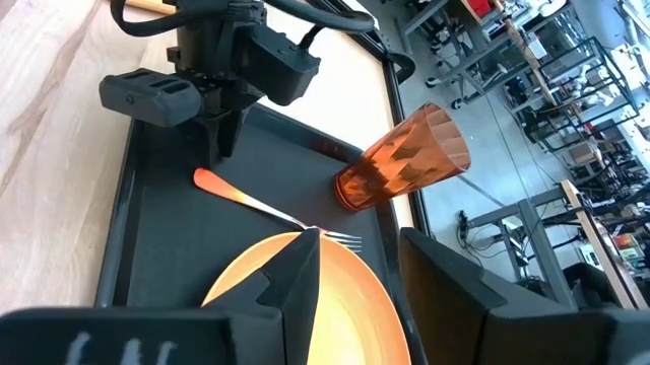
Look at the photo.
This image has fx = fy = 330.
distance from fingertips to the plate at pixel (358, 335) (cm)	29.2
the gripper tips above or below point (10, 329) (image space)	above
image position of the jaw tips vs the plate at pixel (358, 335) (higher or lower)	higher
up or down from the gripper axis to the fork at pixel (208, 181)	down
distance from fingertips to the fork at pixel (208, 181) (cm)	24.2
